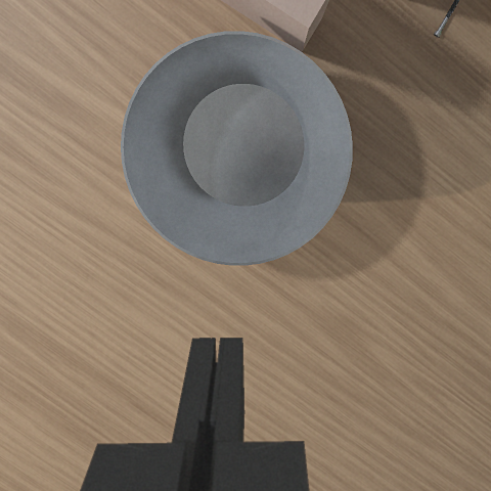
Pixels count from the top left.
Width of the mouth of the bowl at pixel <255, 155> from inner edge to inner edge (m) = 0.13
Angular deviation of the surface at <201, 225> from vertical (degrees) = 23
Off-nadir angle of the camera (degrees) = 14
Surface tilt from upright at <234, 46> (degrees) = 20
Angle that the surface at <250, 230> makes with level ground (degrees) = 66
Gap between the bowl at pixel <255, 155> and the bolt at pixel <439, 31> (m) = 0.09
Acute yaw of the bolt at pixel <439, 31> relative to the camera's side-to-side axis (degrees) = 62
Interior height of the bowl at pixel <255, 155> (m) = 0.06
